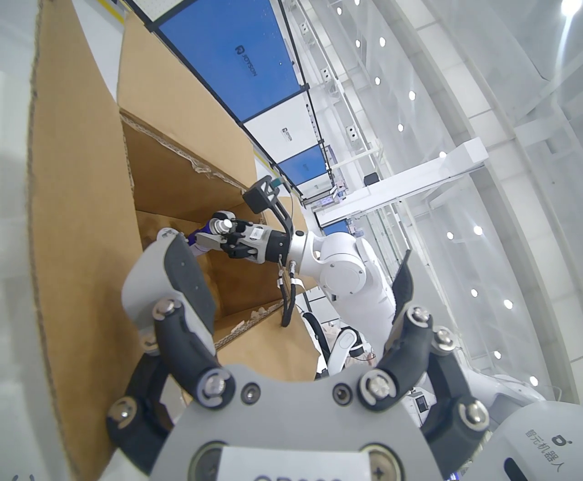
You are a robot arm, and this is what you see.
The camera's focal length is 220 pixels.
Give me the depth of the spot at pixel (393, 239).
around 660.0 cm

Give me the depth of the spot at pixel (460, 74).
around 416.7 cm

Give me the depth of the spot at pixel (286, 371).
around 28.0 cm

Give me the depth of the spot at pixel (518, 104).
around 361.4 cm

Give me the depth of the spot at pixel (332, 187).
around 577.1 cm

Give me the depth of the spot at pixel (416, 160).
around 568.1 cm

